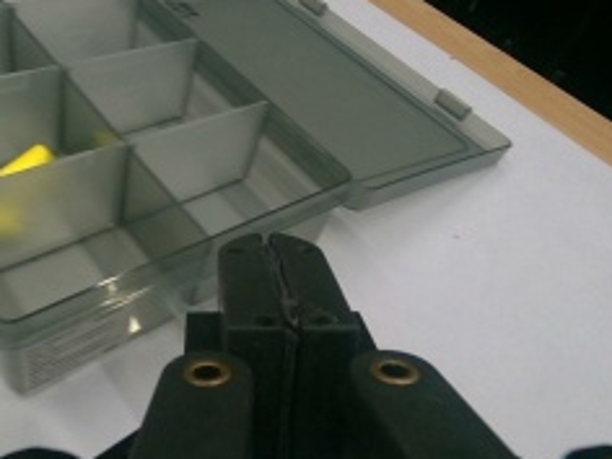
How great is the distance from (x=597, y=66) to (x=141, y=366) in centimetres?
192.1

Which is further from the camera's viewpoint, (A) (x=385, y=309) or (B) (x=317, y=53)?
(B) (x=317, y=53)

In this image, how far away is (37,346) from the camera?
0.449ft

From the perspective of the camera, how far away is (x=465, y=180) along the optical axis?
0.983 feet

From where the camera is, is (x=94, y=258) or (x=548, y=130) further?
(x=548, y=130)

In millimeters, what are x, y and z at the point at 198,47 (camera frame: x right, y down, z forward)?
(-47, -78, 241)

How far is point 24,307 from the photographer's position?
0.568ft

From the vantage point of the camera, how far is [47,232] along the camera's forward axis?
7.18 inches

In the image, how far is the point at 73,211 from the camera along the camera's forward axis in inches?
7.25

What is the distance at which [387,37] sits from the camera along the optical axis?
1.273ft

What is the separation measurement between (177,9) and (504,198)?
204 mm

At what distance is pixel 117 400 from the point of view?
164mm

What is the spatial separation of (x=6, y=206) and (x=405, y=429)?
0.14 meters

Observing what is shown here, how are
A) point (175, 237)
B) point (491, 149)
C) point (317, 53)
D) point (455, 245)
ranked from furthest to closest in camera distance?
point (317, 53) → point (491, 149) → point (455, 245) → point (175, 237)

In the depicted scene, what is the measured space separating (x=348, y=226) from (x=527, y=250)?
3.38 inches

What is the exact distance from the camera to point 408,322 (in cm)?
22.2

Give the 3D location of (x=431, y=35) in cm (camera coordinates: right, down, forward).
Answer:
(9.5, -15.0, 45.8)
